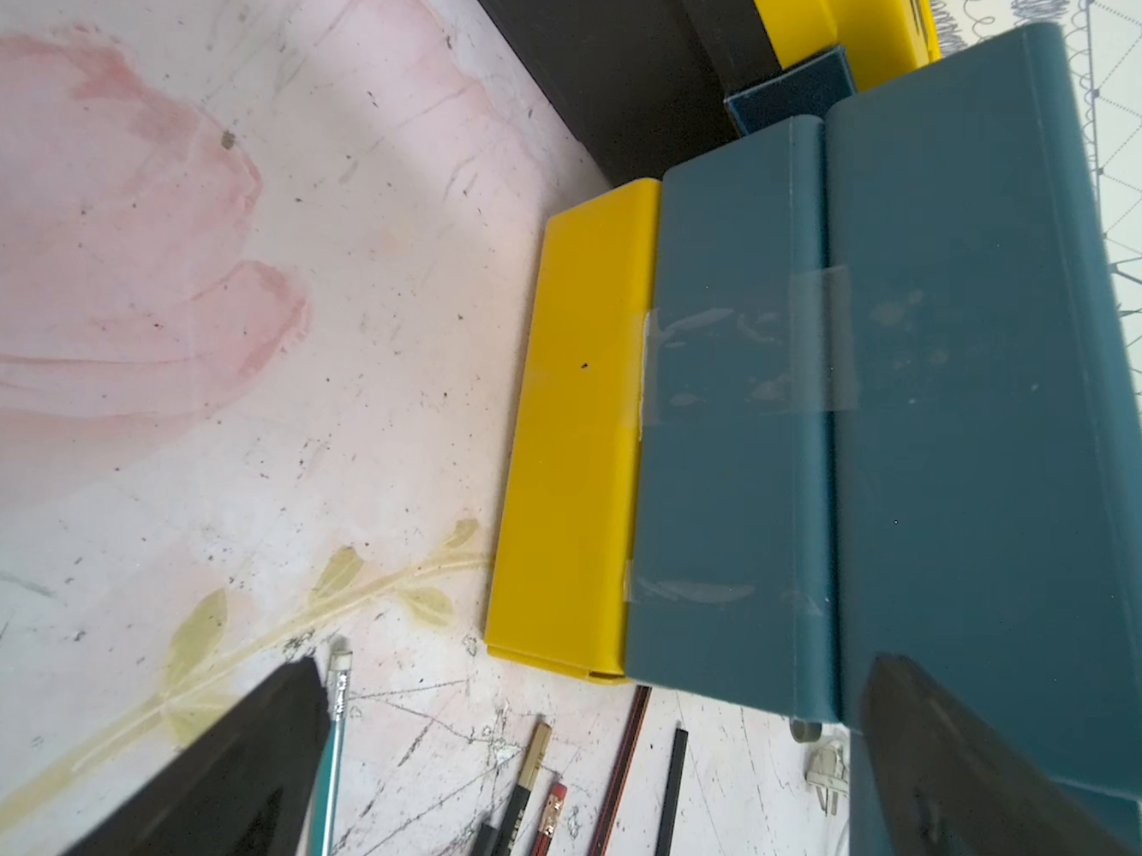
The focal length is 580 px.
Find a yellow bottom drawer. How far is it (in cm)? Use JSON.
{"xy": [574, 417], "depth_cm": 25.8}
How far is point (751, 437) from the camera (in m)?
0.202
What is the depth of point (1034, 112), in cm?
17.6
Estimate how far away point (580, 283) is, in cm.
28.1
